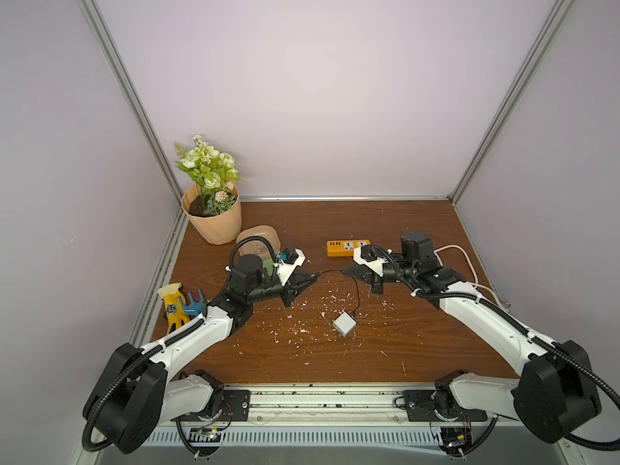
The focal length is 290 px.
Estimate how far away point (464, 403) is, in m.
0.613
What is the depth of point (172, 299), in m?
0.919
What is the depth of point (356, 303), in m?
0.935
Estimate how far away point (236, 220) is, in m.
0.994
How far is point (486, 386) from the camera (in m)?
0.548
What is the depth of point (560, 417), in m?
0.407
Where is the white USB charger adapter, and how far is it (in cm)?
(344, 324), 86.6 cm
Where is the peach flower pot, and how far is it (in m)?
(224, 228), 0.988 m
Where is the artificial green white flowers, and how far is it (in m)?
(215, 174), 0.927 m
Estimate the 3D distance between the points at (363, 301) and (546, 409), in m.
0.556
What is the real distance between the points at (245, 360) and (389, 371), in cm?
41.0
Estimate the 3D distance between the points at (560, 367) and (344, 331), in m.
0.498
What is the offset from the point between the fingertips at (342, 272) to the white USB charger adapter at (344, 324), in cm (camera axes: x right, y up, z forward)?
2.4, -17.6, 11.3
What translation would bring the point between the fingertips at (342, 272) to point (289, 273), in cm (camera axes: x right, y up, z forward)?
-13.5, 0.7, -6.4
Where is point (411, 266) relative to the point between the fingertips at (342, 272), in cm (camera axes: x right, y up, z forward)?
13.6, 3.1, -12.0
